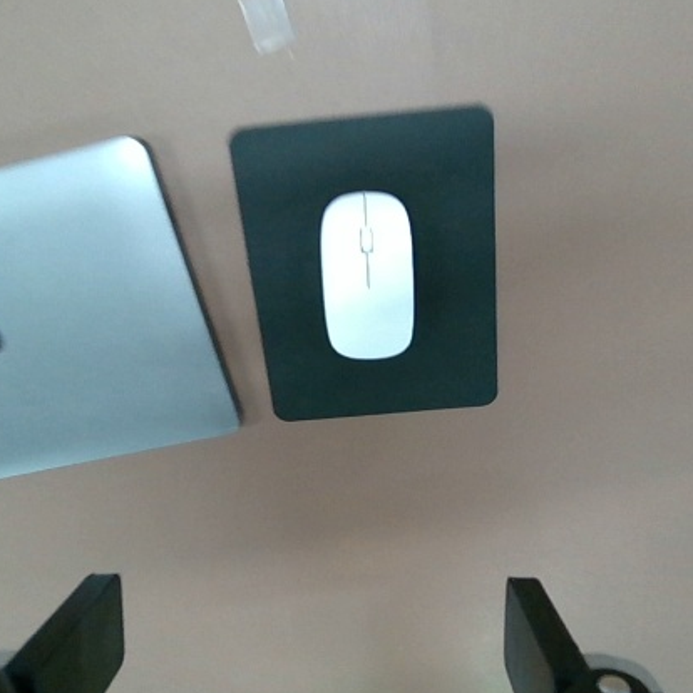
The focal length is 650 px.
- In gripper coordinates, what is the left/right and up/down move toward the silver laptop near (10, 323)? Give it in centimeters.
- The gripper should go 22.1 cm to the left and 5.4 cm up.
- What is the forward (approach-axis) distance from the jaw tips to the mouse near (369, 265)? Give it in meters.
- About 0.260 m along the axis.
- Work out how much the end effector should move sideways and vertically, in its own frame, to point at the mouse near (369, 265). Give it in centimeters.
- Aligning the claw with the mouse near (369, 265) in gripper coordinates takes 1.8 cm to the right and 9.2 cm up.
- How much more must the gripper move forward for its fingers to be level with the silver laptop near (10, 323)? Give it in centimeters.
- The silver laptop near (10, 323) is 27.2 cm ahead.
